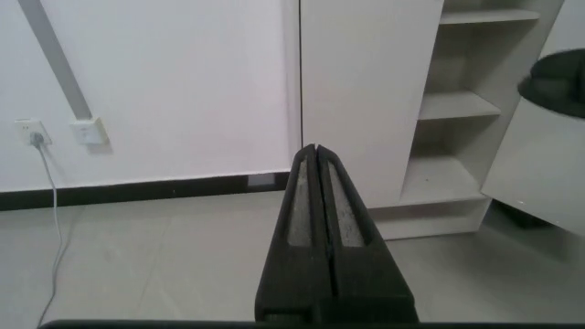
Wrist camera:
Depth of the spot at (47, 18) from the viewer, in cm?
61.2 cm
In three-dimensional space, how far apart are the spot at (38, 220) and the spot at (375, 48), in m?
0.957 m
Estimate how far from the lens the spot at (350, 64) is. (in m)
0.480 m
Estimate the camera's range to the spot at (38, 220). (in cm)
81.3 cm
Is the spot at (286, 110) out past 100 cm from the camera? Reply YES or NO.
NO
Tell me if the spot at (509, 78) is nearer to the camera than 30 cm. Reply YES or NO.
NO
